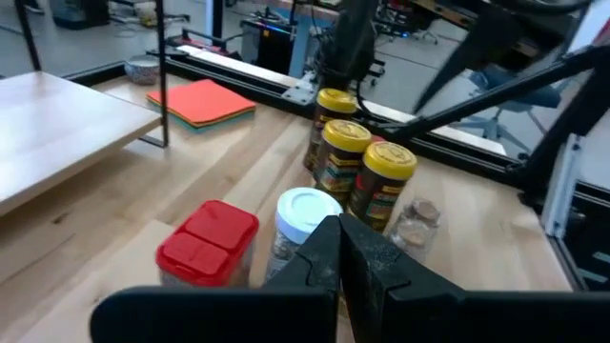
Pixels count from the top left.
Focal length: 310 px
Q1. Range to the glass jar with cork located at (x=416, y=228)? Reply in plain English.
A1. I'd estimate 11.3 in.

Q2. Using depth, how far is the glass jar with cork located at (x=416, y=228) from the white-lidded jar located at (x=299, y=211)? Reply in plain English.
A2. Approximately 5.4 in.

